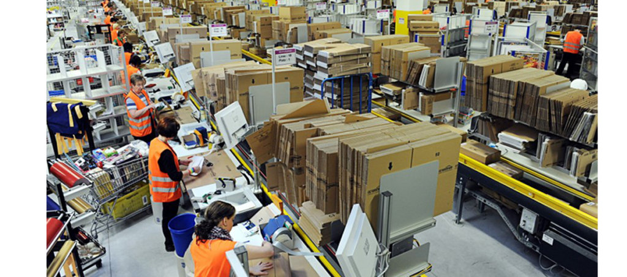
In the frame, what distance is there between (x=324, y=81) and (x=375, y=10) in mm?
11699

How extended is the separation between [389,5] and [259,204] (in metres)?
18.1

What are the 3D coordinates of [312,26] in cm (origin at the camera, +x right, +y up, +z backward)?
(-2, 293, -1052)

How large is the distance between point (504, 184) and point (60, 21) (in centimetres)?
2747

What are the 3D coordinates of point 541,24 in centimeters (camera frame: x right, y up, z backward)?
(661, 329, -1162)

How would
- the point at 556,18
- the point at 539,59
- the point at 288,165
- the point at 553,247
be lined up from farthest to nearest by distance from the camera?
1. the point at 556,18
2. the point at 539,59
3. the point at 553,247
4. the point at 288,165

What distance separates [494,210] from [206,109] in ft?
15.1

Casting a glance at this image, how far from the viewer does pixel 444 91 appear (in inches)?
273

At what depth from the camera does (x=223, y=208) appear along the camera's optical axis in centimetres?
300

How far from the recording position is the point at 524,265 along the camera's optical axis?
4660 millimetres

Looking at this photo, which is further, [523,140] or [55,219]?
[523,140]

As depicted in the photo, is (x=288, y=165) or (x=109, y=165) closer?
(x=288, y=165)

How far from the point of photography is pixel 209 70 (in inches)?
237

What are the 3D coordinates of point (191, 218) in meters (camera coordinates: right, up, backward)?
(-1.30, -0.85, -4.29)

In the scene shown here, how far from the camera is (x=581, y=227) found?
13.1 feet

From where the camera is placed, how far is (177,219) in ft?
13.9

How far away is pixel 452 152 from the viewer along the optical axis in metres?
2.61

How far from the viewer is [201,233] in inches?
114

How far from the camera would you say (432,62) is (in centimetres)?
667

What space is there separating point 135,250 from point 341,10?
13851mm

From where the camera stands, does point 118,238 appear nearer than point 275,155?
No

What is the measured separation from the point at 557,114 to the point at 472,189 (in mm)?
1381

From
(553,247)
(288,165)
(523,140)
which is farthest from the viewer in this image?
(523,140)
